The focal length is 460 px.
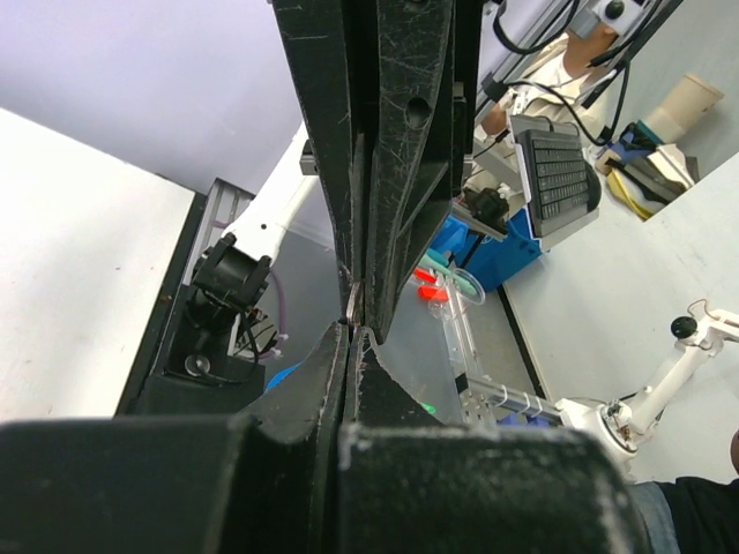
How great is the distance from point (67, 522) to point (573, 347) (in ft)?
8.696

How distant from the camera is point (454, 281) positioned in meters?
1.038

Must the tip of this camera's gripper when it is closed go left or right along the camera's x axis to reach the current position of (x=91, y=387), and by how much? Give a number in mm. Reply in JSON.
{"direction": "left", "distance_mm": 286}

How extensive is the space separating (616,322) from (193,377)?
2.245m

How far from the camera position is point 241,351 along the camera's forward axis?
2.016 feet

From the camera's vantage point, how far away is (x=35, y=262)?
52.4 cm

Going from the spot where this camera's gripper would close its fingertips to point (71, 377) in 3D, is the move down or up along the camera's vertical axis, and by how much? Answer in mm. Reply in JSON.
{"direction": "down", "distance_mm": 83}

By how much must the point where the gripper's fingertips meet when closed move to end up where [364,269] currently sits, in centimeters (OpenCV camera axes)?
(0.4, -2.2, 0.9)

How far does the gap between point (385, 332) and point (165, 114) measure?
27.35 inches

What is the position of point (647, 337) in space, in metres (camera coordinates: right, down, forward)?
(1.305, 0.258, 2.095)

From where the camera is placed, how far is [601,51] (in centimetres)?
63.1

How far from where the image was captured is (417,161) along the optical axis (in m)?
0.150

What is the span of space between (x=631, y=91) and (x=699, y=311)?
2.707m

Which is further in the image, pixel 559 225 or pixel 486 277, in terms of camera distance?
pixel 486 277

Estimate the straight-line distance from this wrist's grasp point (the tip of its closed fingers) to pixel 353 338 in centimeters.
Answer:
2.1

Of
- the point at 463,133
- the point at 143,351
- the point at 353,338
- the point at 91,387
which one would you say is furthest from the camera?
the point at 143,351

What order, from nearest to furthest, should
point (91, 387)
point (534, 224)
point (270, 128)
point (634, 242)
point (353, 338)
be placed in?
point (353, 338)
point (91, 387)
point (534, 224)
point (270, 128)
point (634, 242)

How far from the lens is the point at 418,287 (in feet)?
3.172

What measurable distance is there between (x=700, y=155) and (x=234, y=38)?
8.767 feet

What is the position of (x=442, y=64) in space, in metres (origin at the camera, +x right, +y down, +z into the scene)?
(0.023, -0.067, 0.139)

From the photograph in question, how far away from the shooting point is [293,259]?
0.796m

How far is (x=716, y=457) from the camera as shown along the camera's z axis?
174.2cm

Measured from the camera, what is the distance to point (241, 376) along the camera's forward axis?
583 mm

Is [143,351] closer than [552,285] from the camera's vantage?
Yes

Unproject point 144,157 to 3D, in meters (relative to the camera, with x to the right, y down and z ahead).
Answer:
(-0.373, -0.209, 0.756)

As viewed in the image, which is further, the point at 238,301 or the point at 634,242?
the point at 634,242

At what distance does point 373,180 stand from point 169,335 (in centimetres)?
48.8
